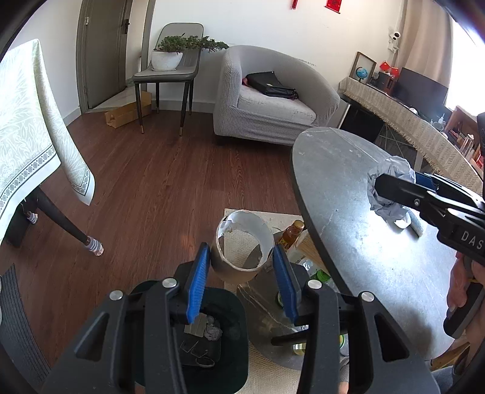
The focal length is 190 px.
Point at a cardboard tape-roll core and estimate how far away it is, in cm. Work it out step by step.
Position in the image: (245, 220)
Endpoints: (225, 282), (255, 214)
Apparent size = √((255 - 225)² + (282 - 214)²) = 74 px
Actual size ≈ 5.6 cm
Depth = focal length × actual size / apparent size = 190 × 5.6 / 74 = 14.4 cm
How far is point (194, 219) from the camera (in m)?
0.752
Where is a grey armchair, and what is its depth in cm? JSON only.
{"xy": [245, 112], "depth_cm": 92.6}
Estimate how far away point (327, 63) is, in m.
1.156
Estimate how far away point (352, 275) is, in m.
0.120
